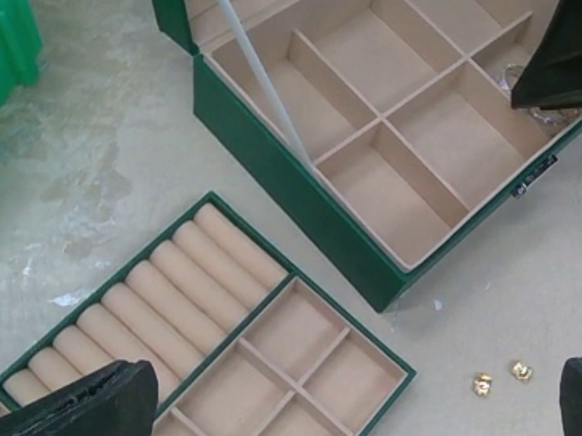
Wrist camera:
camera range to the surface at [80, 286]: 392mm
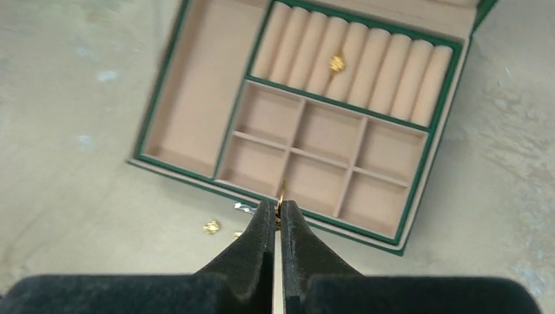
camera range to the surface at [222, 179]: 297mm
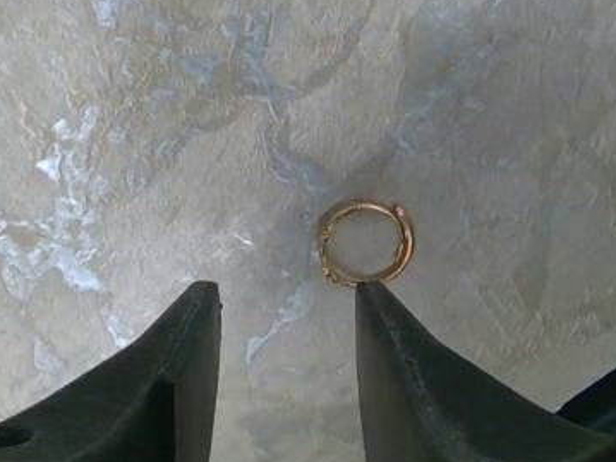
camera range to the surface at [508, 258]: 173mm
